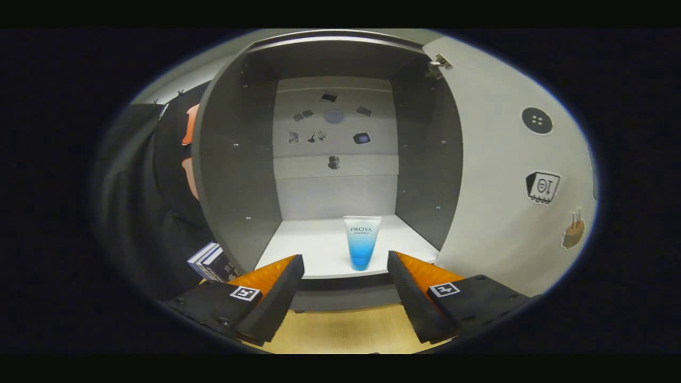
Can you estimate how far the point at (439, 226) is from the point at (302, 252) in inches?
~12.1 inches
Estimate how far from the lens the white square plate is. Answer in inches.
no white square plate in view
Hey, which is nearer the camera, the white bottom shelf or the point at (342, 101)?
the white bottom shelf
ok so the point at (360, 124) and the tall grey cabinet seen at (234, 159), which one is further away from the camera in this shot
the point at (360, 124)
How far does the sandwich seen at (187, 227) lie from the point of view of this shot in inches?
no sandwich visible
